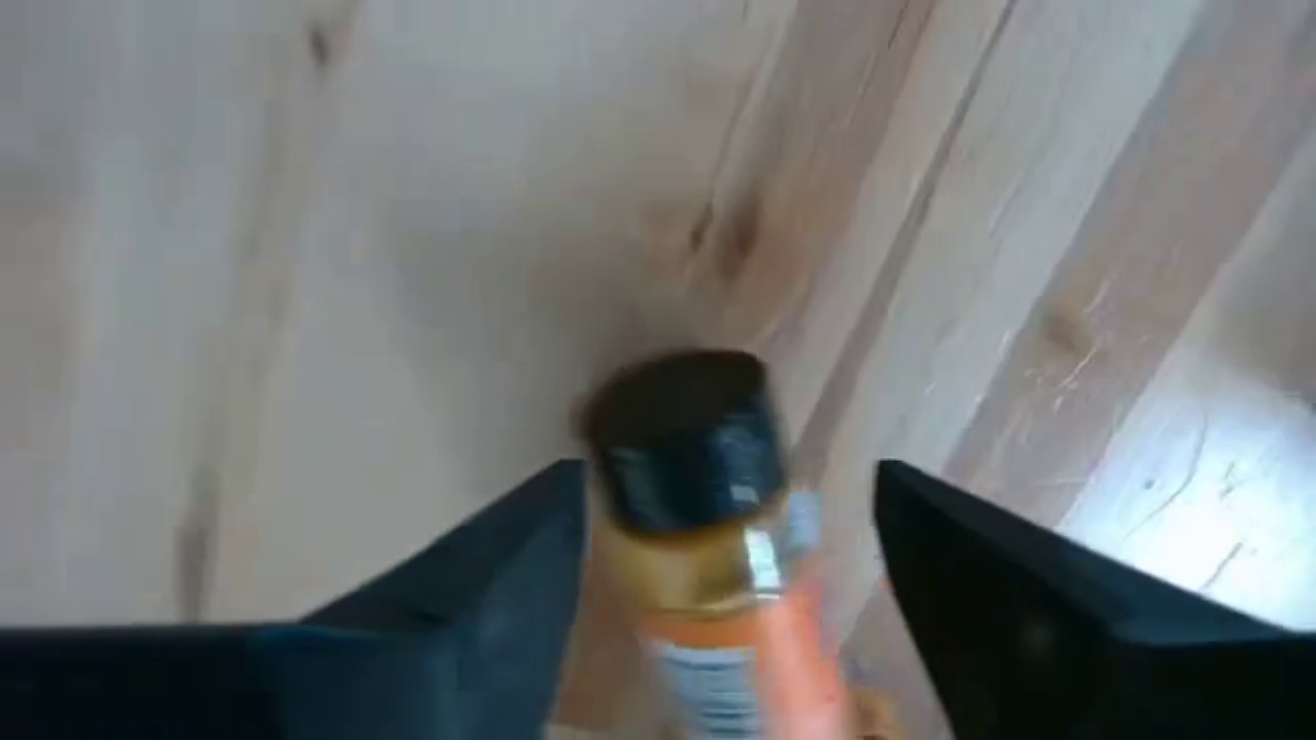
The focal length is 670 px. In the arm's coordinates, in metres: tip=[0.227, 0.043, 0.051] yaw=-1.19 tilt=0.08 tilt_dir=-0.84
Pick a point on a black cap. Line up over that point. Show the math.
Black cap: pixel (683, 440)
Going straight down, the gripper lands at: (725, 459)
Error right in the picture: about -0.007 m
Error up in the picture: about 0.004 m
Picture right, in the arm's axes = (cos(yaw), sin(yaw)) = (cos(-1.19), sin(-1.19)) = (0.372, -0.928)
Picture up, in the arm's axes = (-sin(yaw), cos(yaw)) = (0.928, 0.372)
Move = error right * picture right + error up * picture up = -0.007 * (0.372, -0.928) + 0.004 * (0.928, 0.372) = (0.001, 0.008) m
Target = tip + move = (0.227, 0.043) + (0.001, 0.008) = (0.228, 0.051) m
Length of the move = sqrt(0.001^2 + 0.008^2) = 0.008 m
Lined up to begin with (within 0.02 m)? 0.008 < 0.02, so yes
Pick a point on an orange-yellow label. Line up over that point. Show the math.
Orange-yellow label: pixel (747, 664)
Going straight down, the gripper lands at: (725, 459)
Error right in the picture: about 0.004 m
Error up in the picture: about -0.038 m
Picture right, in the arm's axes = (cos(yaw), sin(yaw)) = (cos(-1.19), sin(-1.19)) = (0.372, -0.928)
Picture up, in the arm's axes = (-sin(yaw), cos(yaw)) = (0.928, 0.372)
Move = error right * picture right + error up * picture up = 0.004 * (0.372, -0.928) + (-0.038) * (0.928, 0.372) = (-0.034, -0.018) m
Target = tip + move = (0.227, 0.043) + (-0.034, -0.018) = (0.193, 0.025) m
Length of the move = sqrt((-0.034)^2 + (-0.018)^2) = 0.038 m
Lined up to begin with (within 0.02 m)? 0.038 >= 0.02, so no
